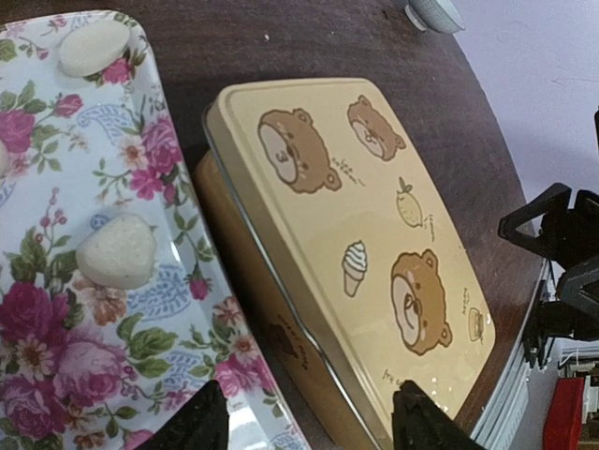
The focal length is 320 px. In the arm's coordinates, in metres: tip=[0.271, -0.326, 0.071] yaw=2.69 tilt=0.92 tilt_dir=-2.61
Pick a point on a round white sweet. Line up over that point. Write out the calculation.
Round white sweet: pixel (94, 46)
Where the gripper would land: (247, 378)
Offset right in the picture ≈ -0.100 m
Offset up in the picture ≈ 0.139 m
Picture right, in the arm's axes = (cos(yaw), sin(yaw)) = (cos(2.69), sin(2.69)) = (-0.900, 0.436)
Picture up, in the arm's axes = (-sin(yaw), cos(yaw)) = (-0.436, -0.900)
Move = offset right * picture right + offset up * picture up = -0.100 * (-0.900, 0.436) + 0.139 * (-0.436, -0.900) = (0.029, -0.169) m
Target = tip + move = (0.271, -0.326) + (0.029, -0.169) = (0.300, -0.495) m
Distance to move = sqrt(0.029^2 + (-0.169)^2) = 0.171 m
Lined up already (within 0.02 m)? 0.171 >= 0.02, so no
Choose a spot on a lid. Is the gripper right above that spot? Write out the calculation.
Lid: pixel (348, 216)
Where the gripper would land: (247, 378)
Offset right in the picture ≈ 0.021 m
Offset up in the picture ≈ 0.068 m
Picture right, in the arm's axes = (cos(yaw), sin(yaw)) = (cos(2.69), sin(2.69)) = (-0.900, 0.436)
Picture up, in the arm's axes = (-sin(yaw), cos(yaw)) = (-0.436, -0.900)
Move = offset right * picture right + offset up * picture up = 0.021 * (-0.900, 0.436) + 0.068 * (-0.436, -0.900) = (-0.049, -0.052) m
Target = tip + move = (0.271, -0.326) + (-0.049, -0.052) = (0.222, -0.378) m
Distance to move = sqrt((-0.049)^2 + (-0.052)^2) = 0.071 m
Lined up (within 0.02 m)? 0.071 >= 0.02, so no
